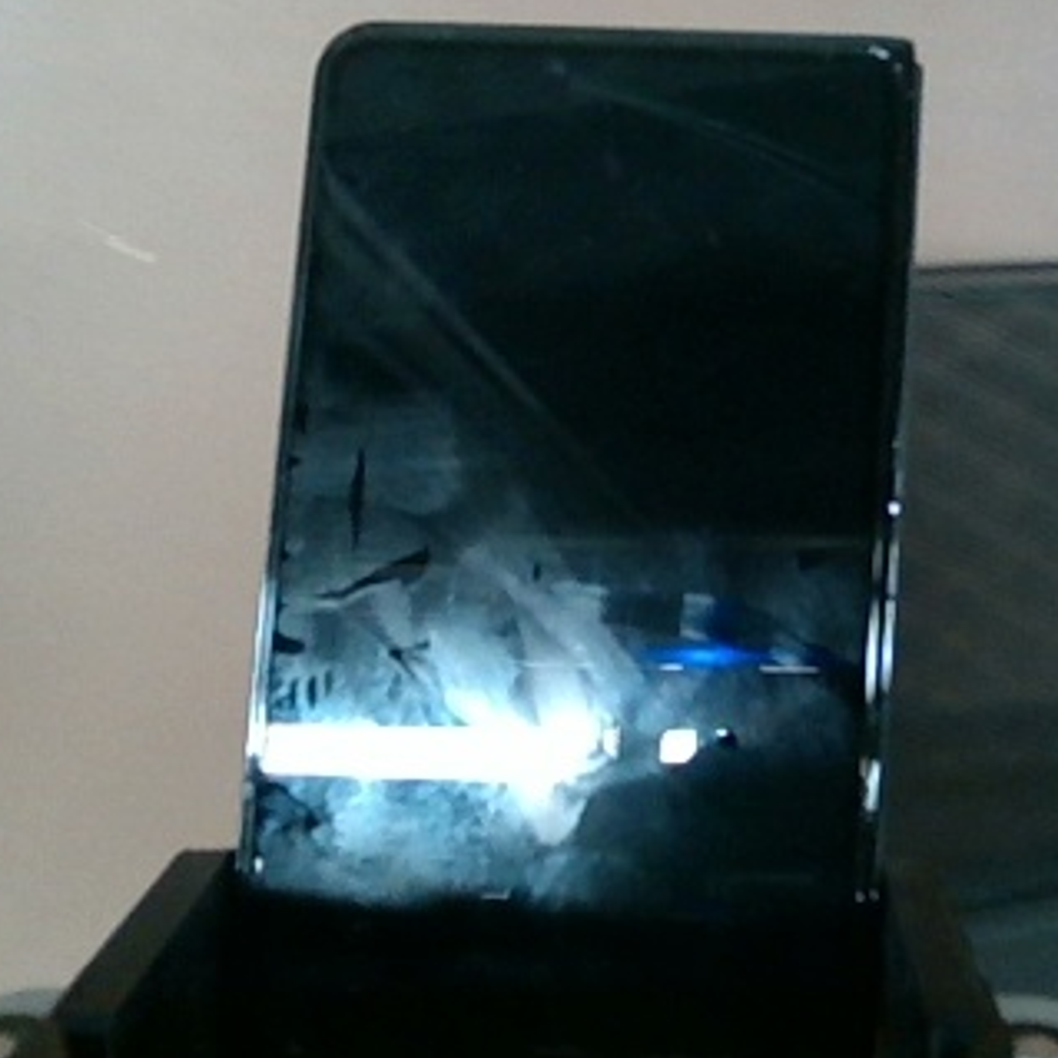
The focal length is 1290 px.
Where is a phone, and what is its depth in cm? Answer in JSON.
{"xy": [578, 601], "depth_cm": 14.4}
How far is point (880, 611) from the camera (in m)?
0.143
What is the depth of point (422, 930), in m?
0.140
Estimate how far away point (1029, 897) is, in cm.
29.4
